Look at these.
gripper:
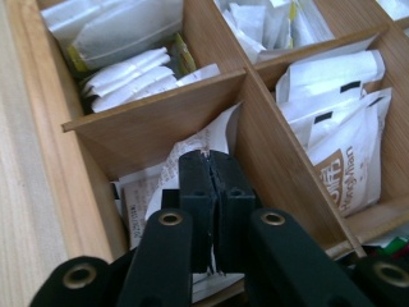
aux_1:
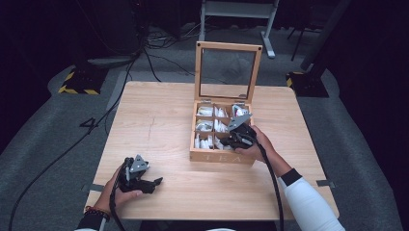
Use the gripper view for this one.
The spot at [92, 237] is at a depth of 3.1 in.
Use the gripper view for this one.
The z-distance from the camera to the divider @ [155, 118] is 4.3 in.
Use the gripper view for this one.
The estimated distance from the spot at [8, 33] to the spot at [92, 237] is 7.6 in.
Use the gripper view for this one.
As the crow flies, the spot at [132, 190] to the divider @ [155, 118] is 2.1 in.
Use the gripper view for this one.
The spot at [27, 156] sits 6.3 in from the camera.
